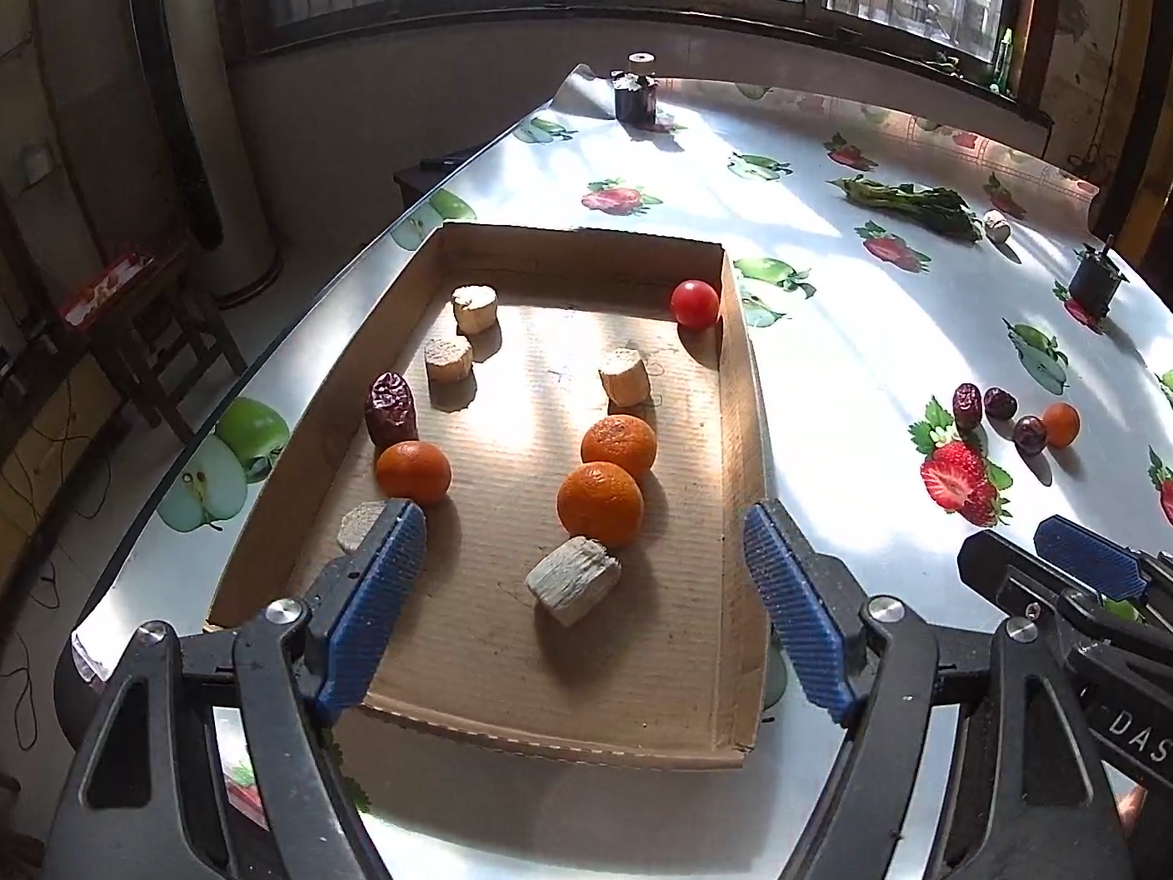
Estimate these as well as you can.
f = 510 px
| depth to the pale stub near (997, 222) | 43.1 centimetres. |
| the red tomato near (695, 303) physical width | 3.1 centimetres. |
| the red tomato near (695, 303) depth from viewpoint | 30.5 centimetres. |
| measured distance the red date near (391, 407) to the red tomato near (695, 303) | 18.5 centimetres. |
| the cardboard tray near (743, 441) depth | 22.8 centimetres. |
